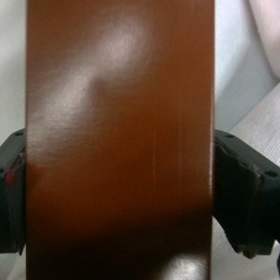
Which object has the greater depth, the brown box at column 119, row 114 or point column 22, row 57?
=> point column 22, row 57
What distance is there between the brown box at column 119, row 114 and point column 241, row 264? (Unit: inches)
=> 3.2
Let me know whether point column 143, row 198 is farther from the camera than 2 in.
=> Yes
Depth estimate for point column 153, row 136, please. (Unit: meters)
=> 0.078
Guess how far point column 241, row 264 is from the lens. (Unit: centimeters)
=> 11.2
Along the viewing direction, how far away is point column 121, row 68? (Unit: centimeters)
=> 7.6
